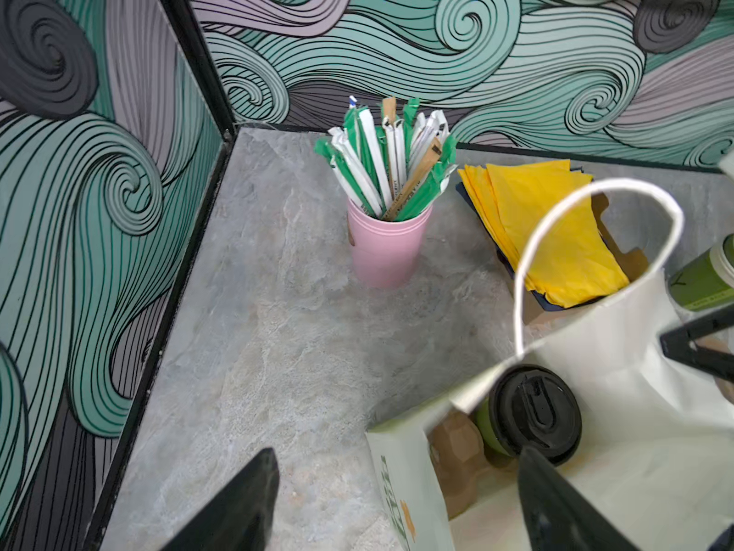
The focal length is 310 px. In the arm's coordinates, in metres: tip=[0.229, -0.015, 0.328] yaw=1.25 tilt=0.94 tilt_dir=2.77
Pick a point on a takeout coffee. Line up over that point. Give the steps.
Takeout coffee: pixel (536, 409)
Going straight down, the gripper lands at: (375, 456)
Offset right in the picture ≈ 0.144 m
Offset up in the picture ≈ 0.035 m
Picture right, in the arm's axes = (cos(yaw), sin(yaw)) = (cos(1.25), sin(1.25)) = (0.315, 0.949)
Picture up, in the arm's axes = (-sin(yaw), cos(yaw)) = (-0.949, 0.315)
Move = offset right × picture right + offset up × picture up = 0.144 × (0.315, 0.949) + 0.035 × (-0.949, 0.315) = (0.012, 0.148) m
Goal = tip + move = (0.229, -0.015) + (0.012, 0.148) = (0.241, 0.133) m
Length of the move = √(0.012² + 0.148²) = 0.148 m
Lined up to begin with (within 0.02 m)? 0.148 ≥ 0.02, so no
